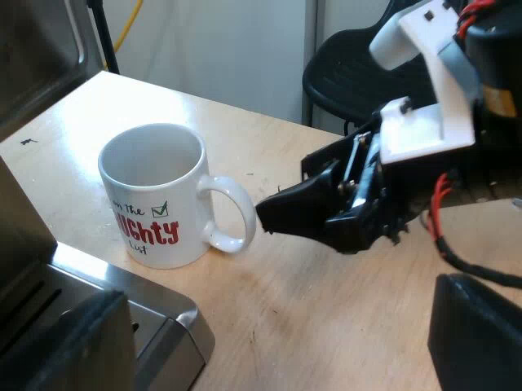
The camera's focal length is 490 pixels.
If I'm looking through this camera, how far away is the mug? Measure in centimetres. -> 35.1 cm
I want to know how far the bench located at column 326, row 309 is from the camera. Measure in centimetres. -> 38.5 cm
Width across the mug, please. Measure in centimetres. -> 9.0 cm
